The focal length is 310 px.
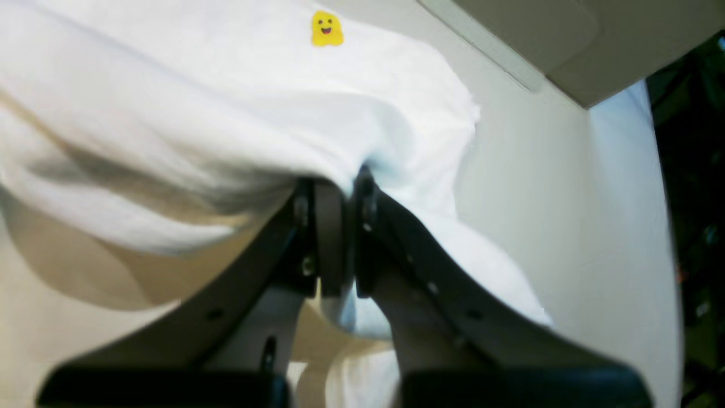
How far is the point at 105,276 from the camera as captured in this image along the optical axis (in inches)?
7.62

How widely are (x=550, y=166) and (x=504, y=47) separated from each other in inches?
7.86

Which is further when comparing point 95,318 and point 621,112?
point 621,112

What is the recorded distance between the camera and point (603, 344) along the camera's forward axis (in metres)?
0.38

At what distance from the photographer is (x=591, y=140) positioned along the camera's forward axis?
0.53 m

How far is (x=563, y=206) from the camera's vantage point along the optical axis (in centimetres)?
43.8

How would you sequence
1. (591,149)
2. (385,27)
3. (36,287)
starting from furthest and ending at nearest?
(591,149)
(385,27)
(36,287)

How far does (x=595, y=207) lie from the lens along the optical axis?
0.47 meters

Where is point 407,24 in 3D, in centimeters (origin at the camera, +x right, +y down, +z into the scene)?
(5.6, -23.0, 39.5)

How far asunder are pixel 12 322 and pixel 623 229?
68.5cm

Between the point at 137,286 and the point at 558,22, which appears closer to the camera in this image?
the point at 137,286

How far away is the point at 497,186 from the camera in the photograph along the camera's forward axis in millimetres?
391

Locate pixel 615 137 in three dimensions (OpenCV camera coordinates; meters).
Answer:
(0.468, -0.123, 0.571)

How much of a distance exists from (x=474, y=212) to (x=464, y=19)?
0.30 metres

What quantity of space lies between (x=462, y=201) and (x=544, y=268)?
0.14m

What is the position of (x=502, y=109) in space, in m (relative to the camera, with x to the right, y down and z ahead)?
(0.198, -0.136, 0.442)

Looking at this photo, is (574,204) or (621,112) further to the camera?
(621,112)

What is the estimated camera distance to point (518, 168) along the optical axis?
1.380 ft

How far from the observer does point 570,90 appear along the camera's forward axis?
0.52 m

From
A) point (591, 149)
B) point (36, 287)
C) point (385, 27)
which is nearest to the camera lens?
point (36, 287)

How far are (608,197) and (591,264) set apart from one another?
145 mm

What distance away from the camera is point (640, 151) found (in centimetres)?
60.2

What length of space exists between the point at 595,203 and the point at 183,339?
0.57 m
